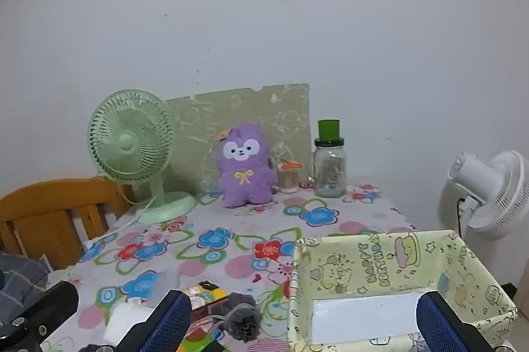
1. If the two vertical halves of the frame changed places, would the green fan near (132, 128) be found to the right of the centre line?
yes
2. Told to pick the object farther left in the photo, which should the robot choose: the white fan near (501, 189) or the purple plush toy?
the purple plush toy
3. In the camera's image, would moving the purple plush toy straight to the right head it toward the white fan near (501, 189)?
yes
